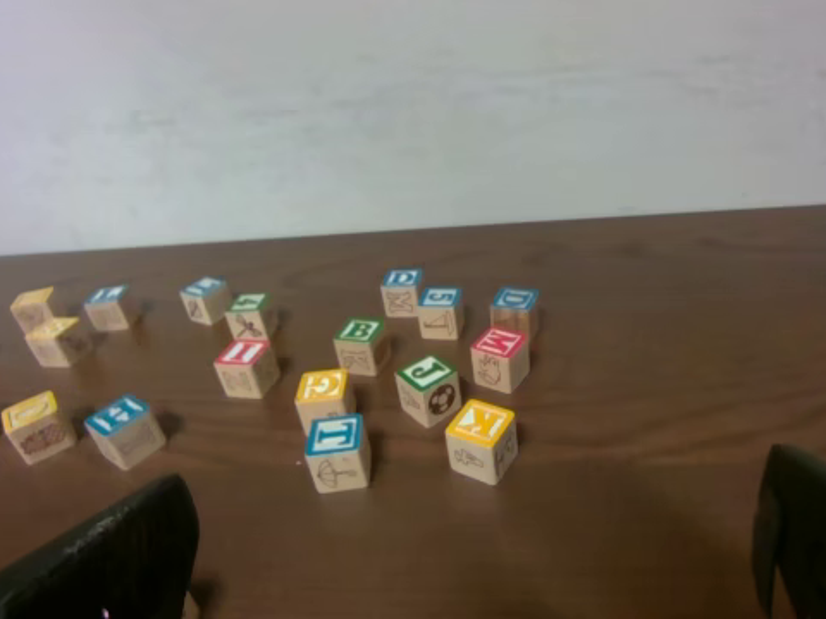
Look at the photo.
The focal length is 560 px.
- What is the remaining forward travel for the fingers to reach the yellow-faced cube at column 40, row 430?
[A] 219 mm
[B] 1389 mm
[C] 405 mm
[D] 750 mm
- [A] 219 mm
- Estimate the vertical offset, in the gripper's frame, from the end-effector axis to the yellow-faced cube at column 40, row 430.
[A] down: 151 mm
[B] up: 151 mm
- [A] down: 151 mm
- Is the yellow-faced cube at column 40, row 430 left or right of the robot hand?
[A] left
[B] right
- [A] left
